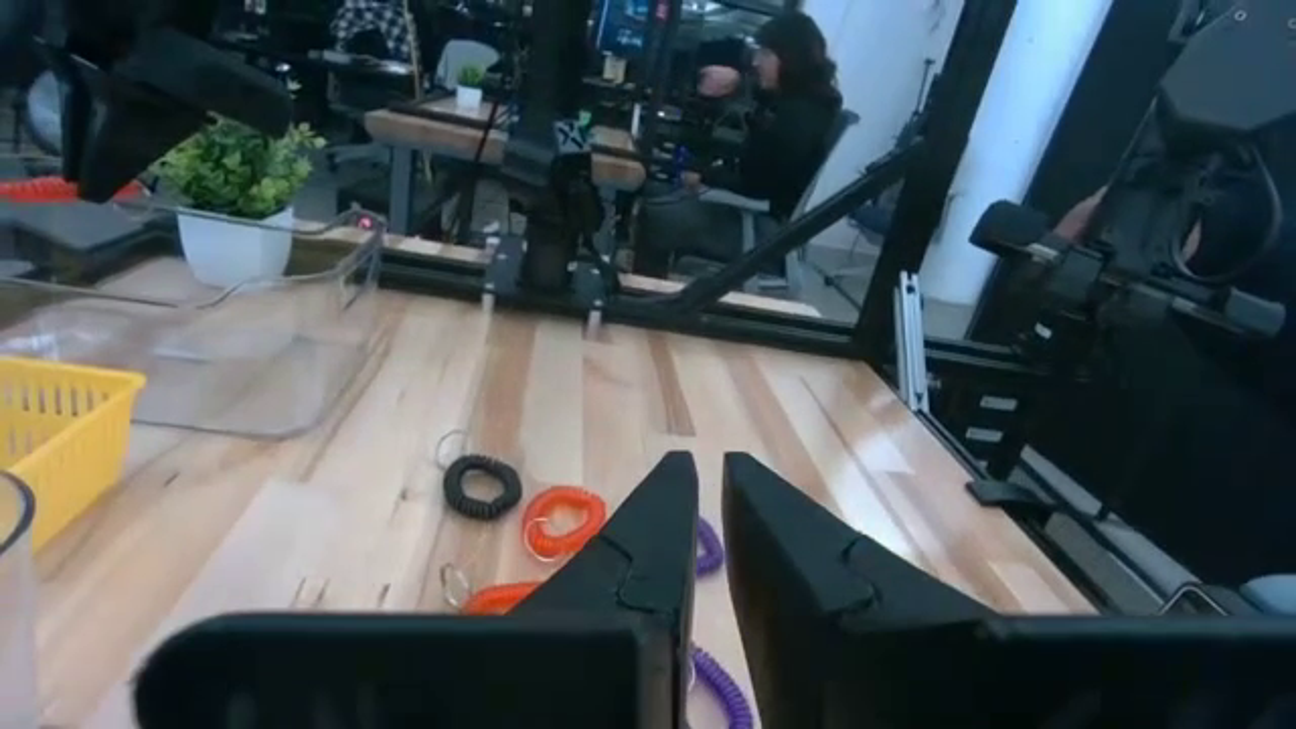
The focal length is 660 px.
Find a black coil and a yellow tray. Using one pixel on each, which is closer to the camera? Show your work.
Black coil: at (478, 509), depth ≈ 36.3 cm
Yellow tray: at (65, 401), depth ≈ 31.7 cm
Comparison: 31.7 < 36.3
Closer to the camera: yellow tray
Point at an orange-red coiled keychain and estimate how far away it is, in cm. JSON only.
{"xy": [570, 497], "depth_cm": 39.1}
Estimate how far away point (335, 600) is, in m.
0.29
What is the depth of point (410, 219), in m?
1.96
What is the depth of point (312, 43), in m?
3.45
